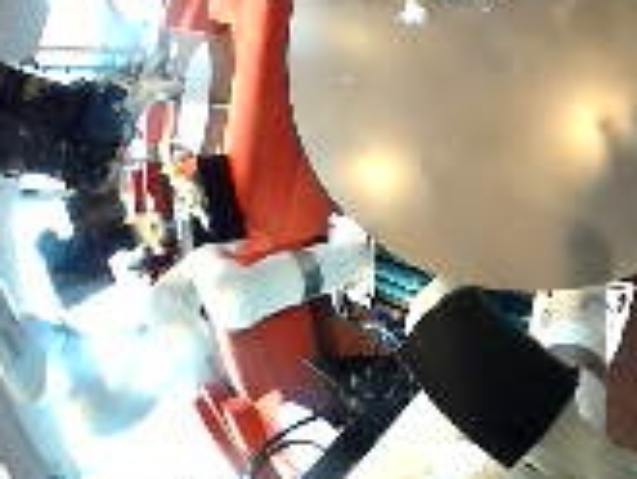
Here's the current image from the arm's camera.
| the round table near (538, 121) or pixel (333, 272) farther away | Pixel (333, 272). |
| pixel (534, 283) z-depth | 29 centimeters. |
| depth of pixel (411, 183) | 41 centimeters. |
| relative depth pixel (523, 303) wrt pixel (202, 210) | -80 centimeters. |
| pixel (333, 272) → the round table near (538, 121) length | 43 centimeters. |
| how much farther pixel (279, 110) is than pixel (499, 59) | 81 centimeters. |
